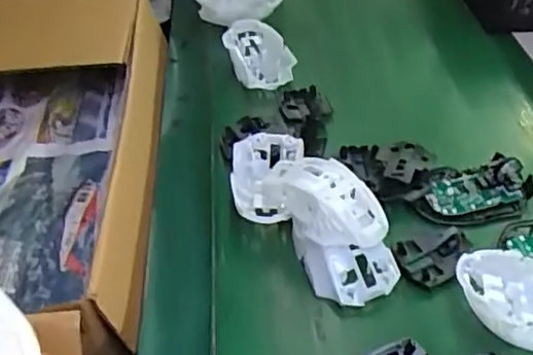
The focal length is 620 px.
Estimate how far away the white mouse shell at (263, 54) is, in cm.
78.2
